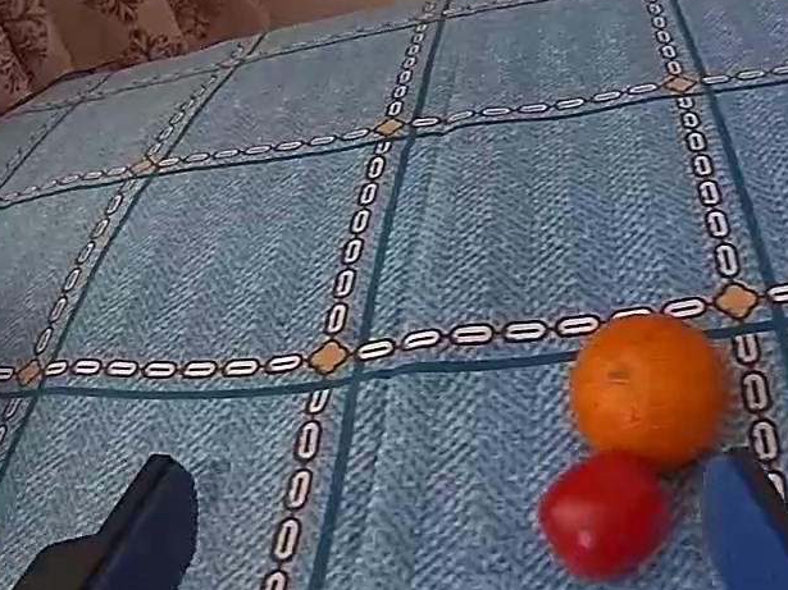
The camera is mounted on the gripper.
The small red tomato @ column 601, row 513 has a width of 3 cm.
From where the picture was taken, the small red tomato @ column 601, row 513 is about 16 cm away.
